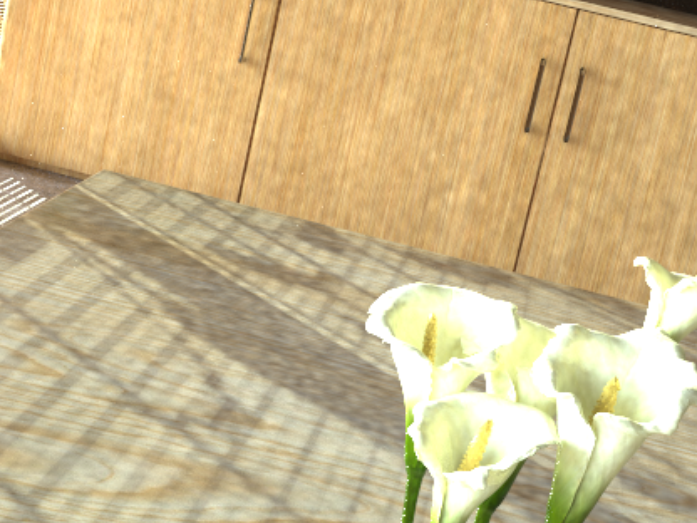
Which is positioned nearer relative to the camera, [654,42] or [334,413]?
[334,413]

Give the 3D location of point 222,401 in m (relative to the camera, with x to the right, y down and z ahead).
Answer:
(-0.17, 0.19, 2.09)

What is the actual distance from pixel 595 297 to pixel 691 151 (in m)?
3.30

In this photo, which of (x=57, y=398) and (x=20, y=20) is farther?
(x=20, y=20)

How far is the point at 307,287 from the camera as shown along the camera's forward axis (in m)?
2.67

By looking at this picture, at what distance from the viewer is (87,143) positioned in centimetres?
655

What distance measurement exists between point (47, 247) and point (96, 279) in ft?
0.51

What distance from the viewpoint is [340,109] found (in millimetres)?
6334

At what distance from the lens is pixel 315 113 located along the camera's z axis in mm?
6354

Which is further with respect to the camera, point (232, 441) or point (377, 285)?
point (377, 285)

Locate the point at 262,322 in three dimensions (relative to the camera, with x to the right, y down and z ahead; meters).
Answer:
(-0.14, 0.10, 2.44)

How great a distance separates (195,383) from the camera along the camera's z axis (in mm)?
2130

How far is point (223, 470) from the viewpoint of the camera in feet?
6.17

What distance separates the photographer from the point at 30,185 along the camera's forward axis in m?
6.36

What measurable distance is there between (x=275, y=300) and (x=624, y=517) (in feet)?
2.60

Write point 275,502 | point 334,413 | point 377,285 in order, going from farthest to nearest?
point 377,285, point 334,413, point 275,502

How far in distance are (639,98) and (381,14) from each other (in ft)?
3.73

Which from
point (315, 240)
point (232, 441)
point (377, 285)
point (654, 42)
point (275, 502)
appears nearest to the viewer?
point (275, 502)

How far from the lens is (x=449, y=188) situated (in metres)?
6.34

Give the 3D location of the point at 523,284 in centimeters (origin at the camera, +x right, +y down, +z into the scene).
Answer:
(35, 4, 299)

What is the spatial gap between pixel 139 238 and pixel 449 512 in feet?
5.80

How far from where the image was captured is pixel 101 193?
297 centimetres

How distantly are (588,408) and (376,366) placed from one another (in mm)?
1297
